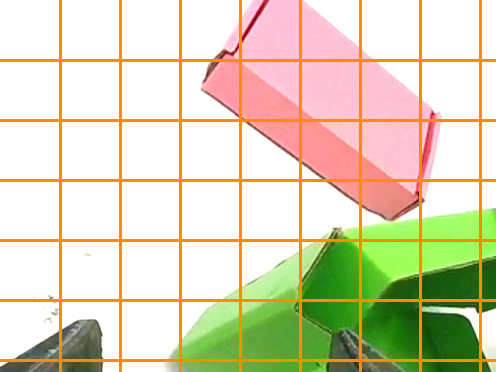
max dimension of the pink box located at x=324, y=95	13 centimeters
